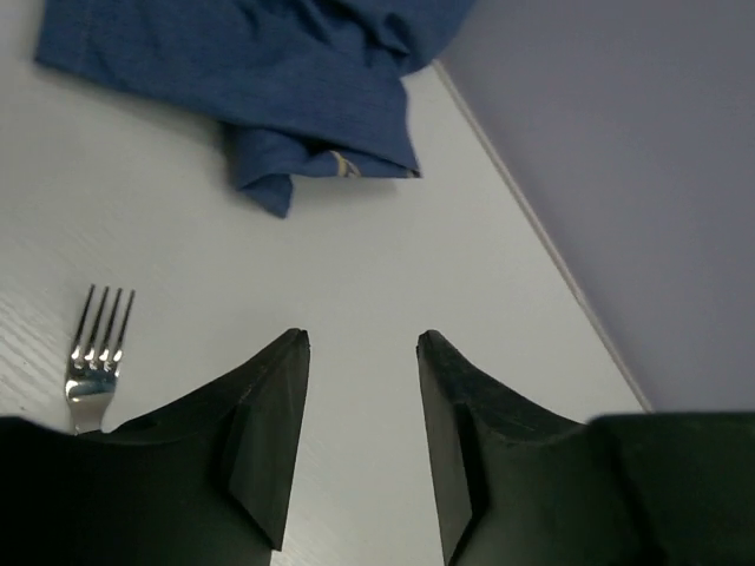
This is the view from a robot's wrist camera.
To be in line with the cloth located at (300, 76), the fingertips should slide 2.0 inches to the left.
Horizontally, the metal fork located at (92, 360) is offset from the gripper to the left.
